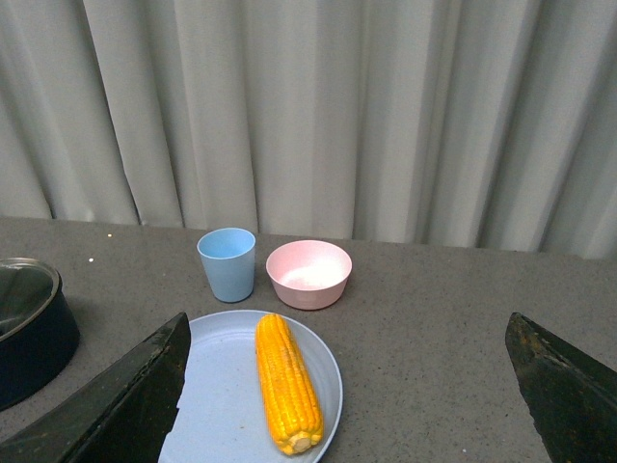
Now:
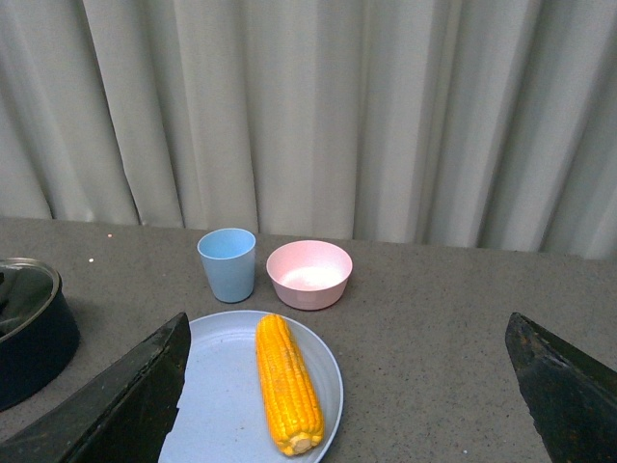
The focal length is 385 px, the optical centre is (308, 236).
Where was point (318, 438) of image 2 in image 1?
[318, 437]
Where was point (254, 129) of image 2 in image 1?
[253, 129]
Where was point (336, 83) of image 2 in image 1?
[336, 83]
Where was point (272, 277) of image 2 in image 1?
[272, 277]
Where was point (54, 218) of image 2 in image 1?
[54, 218]
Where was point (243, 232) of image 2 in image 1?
[243, 232]
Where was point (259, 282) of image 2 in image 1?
[259, 281]
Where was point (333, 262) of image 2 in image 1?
[332, 262]
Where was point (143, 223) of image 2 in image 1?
[142, 223]
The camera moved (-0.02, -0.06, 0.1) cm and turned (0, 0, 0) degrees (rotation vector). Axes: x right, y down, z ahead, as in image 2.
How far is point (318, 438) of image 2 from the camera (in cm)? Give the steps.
In image 1: (318, 437)
Lens distortion: small
Without the rotation = (318, 437) rotated by (0, 0, 0) degrees = (318, 437)
Disparity in y = 437 − 438 = -1 px, too small to triangulate
Depth by eye ≈ 33.4 cm
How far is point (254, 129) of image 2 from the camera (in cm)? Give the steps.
In image 1: (253, 129)
Lens distortion: small
Without the rotation = (253, 129) rotated by (0, 0, 0) degrees = (253, 129)
Disparity in x = 253 − 254 = -1 px, too small to triangulate
Depth by eye ≈ 62.0 cm
